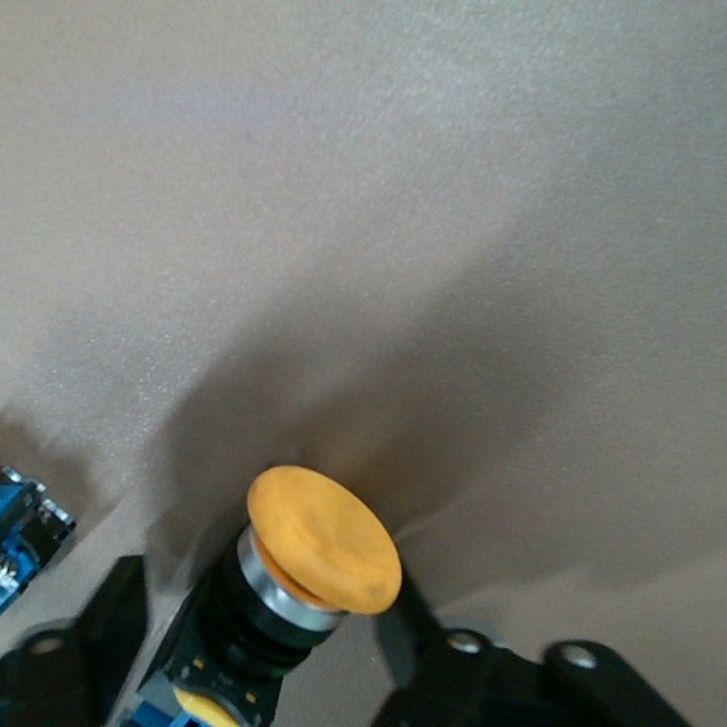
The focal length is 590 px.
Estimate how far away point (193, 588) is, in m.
0.16
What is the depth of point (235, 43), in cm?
12.2
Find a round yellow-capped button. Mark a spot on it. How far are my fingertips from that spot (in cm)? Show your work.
Where the fingertips would meet: pixel (260, 579), depth ≈ 16.4 cm
Round yellow-capped button: pixel (314, 526), depth ≈ 11.9 cm
Forward = object depth − fingertip depth = 11.9 − 16.4 = -4.5 cm
Right of the fingertips ≈ 1.4 cm
Down from the fingertips ≈ -2.7 cm
Total distance = √(forward² + right² + down²) = √((-4.5)² + 1.4² + (-2.7)²) = 5.4 cm
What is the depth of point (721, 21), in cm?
10.8
